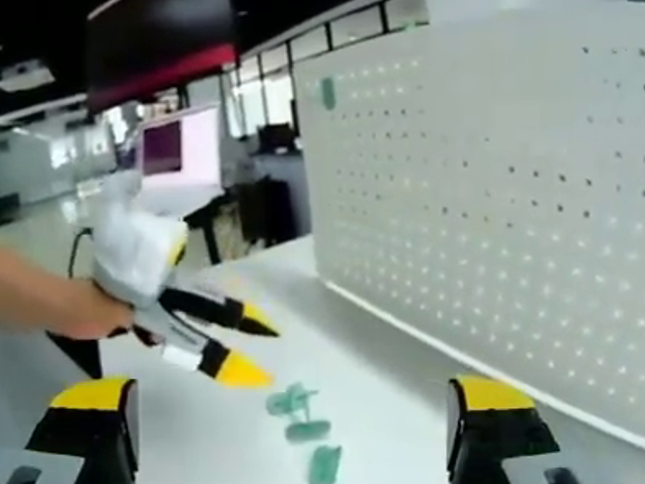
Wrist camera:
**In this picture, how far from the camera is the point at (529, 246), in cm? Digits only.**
27.8

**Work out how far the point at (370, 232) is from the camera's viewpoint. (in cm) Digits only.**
46.3

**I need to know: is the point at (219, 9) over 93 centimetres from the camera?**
No.

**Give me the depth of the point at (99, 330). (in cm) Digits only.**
25.9

